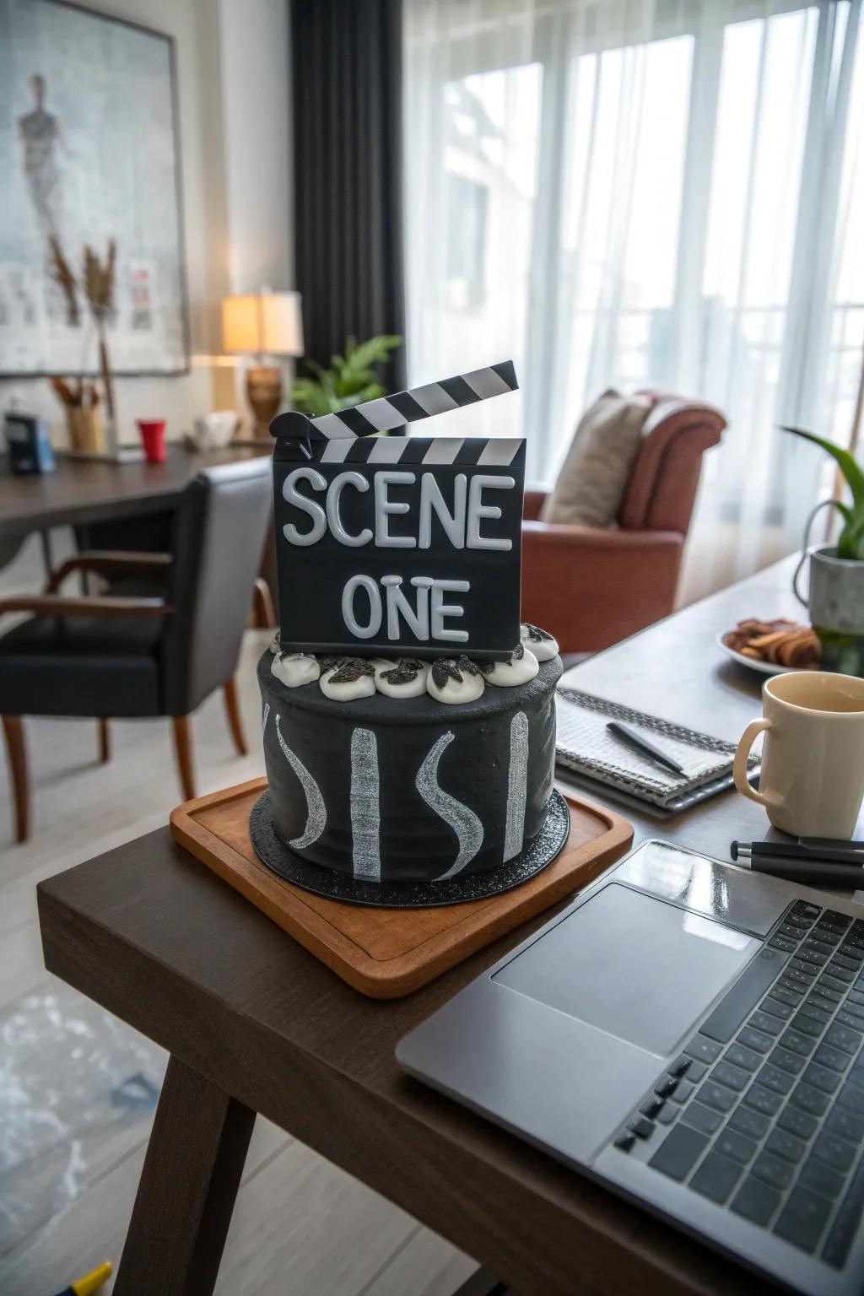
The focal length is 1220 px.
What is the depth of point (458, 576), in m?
0.741
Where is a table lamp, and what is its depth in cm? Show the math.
Pixel: (261, 341)
Edges: (263, 288), (264, 435)
Size in pixels = √((264 − 263)² + (435 − 288)²) = 147 px
Real size ≈ 38.5 cm
Depth = focal length × real size ÷ size in pixels = 1220 × 38.5 ÷ 147 = 319.5 cm
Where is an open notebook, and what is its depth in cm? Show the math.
Pixel: (634, 766)
Edges: (558, 725), (755, 769)
Size in pixels = √((755 − 558)² + (769 − 725)²) = 202 px
Real size ≈ 15.2 cm
Depth = focal length × real size ÷ size in pixels = 1220 × 15.2 ÷ 202 = 91.8 cm
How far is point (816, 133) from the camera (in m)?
2.623
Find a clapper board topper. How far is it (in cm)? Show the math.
Pixel: (399, 529)
Edges: (381, 656), (423, 386)
Size in pixels = √((423 − 381)² + (656 − 386)²) = 273 px
Real size ≈ 16.6 cm
Depth = focal length × real size ÷ size in pixels = 1220 × 16.6 ÷ 273 = 74.2 cm
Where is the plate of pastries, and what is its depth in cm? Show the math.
Pixel: (772, 645)
Edges: (718, 639), (820, 650)
Size in pixels = √((820 − 718)² + (650 − 639)²) = 103 px
Real size ≈ 9.5 cm
Depth = focal length × real size ÷ size in pixels = 1220 × 9.5 ÷ 103 = 112.5 cm
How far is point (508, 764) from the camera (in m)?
0.738
